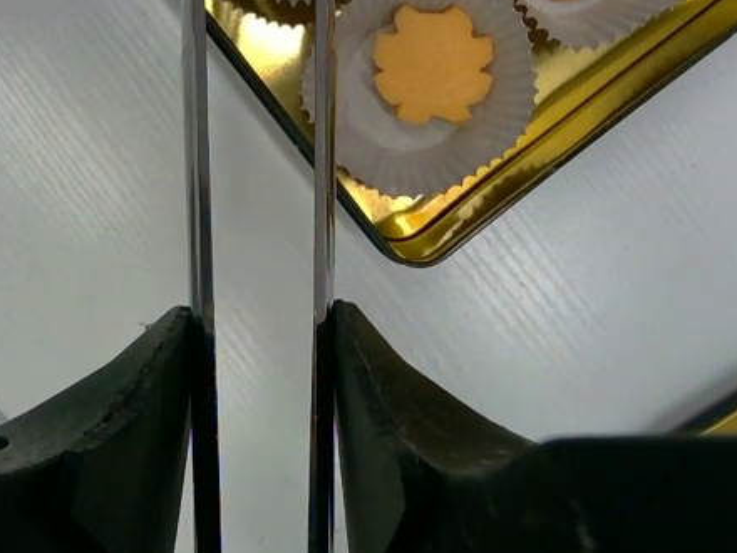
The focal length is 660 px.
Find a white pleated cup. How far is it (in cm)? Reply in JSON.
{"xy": [419, 153], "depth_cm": 23.9}
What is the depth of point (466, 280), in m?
0.27
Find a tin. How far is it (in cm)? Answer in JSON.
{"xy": [419, 242], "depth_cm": 24.2}
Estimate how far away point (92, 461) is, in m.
0.07
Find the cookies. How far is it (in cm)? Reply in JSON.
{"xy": [434, 62], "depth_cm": 23.4}
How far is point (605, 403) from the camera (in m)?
0.27
